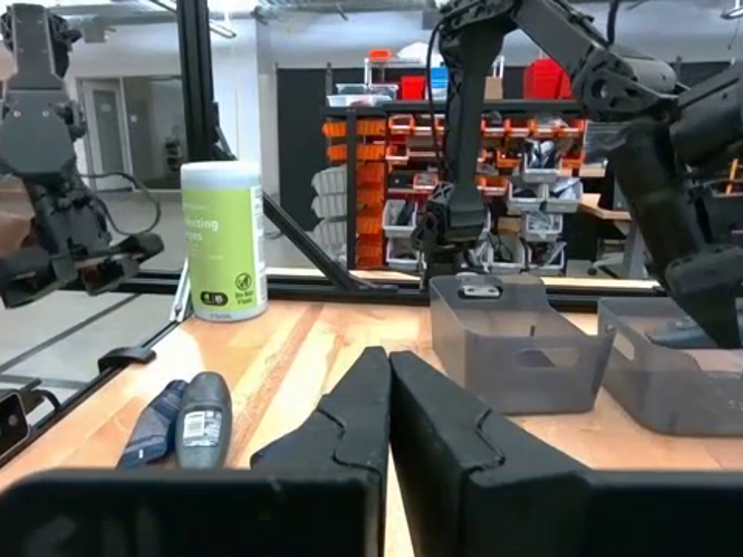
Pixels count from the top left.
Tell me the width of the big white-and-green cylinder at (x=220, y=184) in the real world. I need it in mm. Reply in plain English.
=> In reality, the big white-and-green cylinder at (x=220, y=184) is 98 millimeters wide.
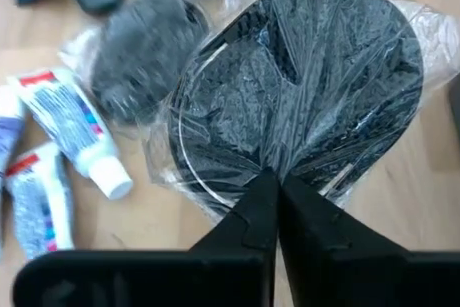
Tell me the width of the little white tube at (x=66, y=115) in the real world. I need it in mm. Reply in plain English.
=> In reality, the little white tube at (x=66, y=115) is 28 millimeters wide.
